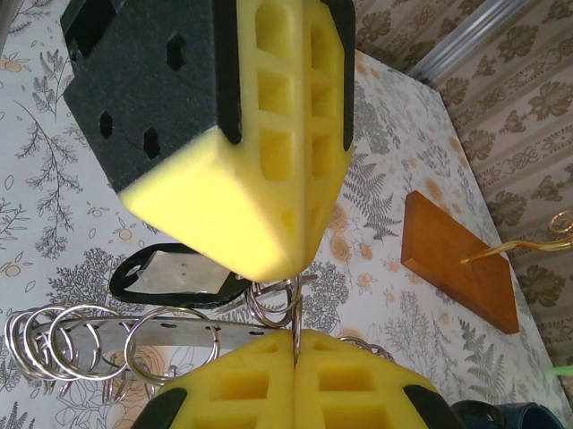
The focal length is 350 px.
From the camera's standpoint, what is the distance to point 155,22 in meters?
0.06

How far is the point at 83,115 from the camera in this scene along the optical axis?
0.08 m

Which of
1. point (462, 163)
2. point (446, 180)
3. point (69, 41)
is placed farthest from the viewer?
point (462, 163)

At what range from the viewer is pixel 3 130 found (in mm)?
253

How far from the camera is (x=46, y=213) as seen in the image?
0.803ft

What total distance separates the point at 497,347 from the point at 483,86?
0.50m

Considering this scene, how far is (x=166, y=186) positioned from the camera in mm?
66

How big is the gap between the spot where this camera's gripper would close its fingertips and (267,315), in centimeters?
22.0

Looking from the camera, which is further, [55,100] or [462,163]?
[462,163]

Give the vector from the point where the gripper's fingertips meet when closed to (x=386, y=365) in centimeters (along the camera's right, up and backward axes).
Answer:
(1.8, 0.5, 2.3)

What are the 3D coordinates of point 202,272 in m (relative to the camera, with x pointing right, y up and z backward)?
(-0.026, -0.017, -0.105)

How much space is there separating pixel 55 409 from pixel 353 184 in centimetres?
36.3

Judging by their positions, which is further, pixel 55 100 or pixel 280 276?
pixel 55 100

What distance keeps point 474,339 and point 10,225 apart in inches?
19.66

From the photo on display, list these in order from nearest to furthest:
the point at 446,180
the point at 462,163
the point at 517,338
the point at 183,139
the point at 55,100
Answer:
the point at 183,139 → the point at 55,100 → the point at 517,338 → the point at 446,180 → the point at 462,163

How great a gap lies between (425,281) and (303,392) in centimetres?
42.1

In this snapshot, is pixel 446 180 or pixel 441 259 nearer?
pixel 441 259

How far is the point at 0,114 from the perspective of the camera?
257 mm

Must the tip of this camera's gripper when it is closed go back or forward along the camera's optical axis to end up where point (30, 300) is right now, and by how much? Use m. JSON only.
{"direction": "forward", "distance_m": 0.125}

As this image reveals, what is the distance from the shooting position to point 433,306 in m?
0.43

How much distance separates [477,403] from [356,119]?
0.39 m

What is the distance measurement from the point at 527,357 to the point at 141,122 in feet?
1.99

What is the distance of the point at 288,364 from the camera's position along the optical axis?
0.07 metres

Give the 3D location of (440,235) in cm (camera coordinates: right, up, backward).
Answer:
(20.7, -2.9, -47.6)

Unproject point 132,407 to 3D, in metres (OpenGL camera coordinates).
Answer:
(-0.101, -0.125, -0.222)

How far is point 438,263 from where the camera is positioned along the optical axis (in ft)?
1.46

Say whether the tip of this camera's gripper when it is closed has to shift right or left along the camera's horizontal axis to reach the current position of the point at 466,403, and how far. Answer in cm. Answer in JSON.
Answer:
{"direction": "right", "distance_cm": 15.4}
